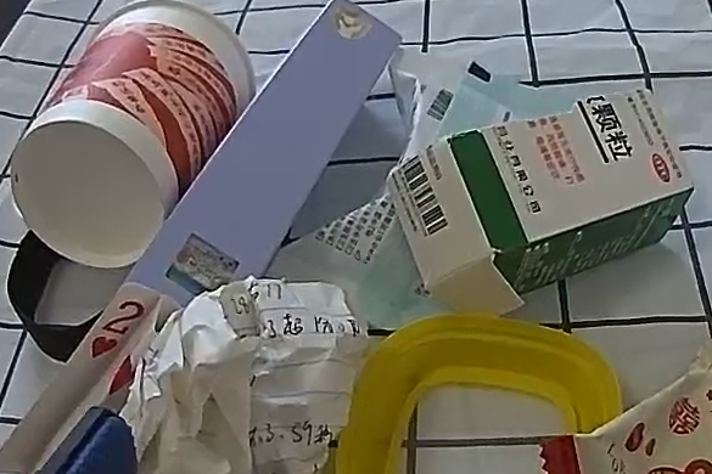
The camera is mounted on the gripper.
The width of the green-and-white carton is 0.049 m.
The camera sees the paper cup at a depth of 0.220 m.
